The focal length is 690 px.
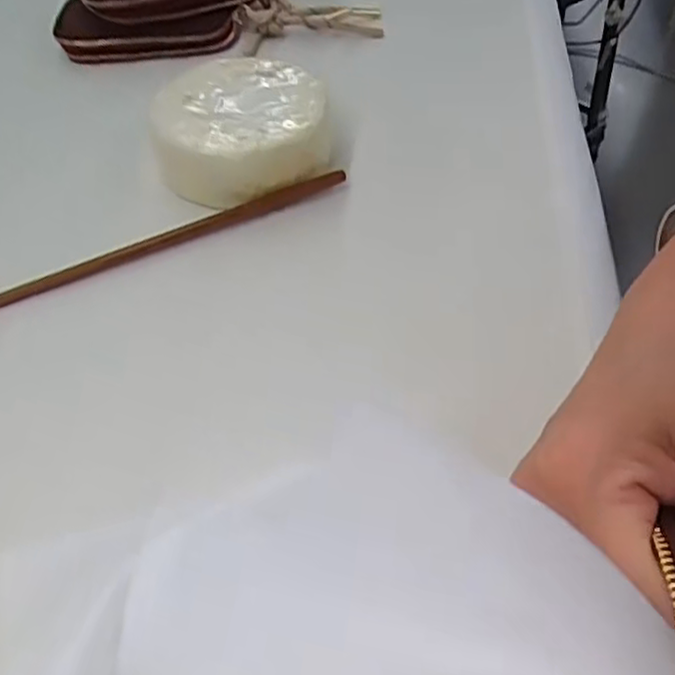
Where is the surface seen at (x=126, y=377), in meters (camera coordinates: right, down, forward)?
(-0.093, 0.018, 0.302)

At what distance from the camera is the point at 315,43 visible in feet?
1.612

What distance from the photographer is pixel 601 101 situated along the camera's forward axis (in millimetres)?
1714

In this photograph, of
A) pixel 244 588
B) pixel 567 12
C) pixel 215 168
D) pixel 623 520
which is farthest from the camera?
pixel 567 12

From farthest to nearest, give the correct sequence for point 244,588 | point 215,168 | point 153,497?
point 215,168 > point 153,497 > point 244,588

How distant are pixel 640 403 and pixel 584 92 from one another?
67.43 inches

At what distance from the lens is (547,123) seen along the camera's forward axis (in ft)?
1.443

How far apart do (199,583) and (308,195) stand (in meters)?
0.222

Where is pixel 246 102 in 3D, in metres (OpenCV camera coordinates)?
(-0.049, -0.125, 0.367)

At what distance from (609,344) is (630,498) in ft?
0.220

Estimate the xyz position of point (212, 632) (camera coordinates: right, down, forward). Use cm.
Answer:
(-3.6, 8.5, 19.9)

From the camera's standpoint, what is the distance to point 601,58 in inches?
62.01

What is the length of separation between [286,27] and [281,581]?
0.400 metres

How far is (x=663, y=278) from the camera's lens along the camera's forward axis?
0.233 m

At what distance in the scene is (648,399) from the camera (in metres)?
0.187

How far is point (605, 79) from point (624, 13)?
0.476 feet

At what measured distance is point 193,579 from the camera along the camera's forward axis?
21.4 cm

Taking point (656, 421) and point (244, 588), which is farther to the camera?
point (244, 588)

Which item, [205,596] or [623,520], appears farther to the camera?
[205,596]

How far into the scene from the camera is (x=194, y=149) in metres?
0.342

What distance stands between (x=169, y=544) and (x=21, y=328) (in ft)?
0.457

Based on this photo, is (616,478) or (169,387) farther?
(169,387)

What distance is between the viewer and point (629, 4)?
155.0 cm
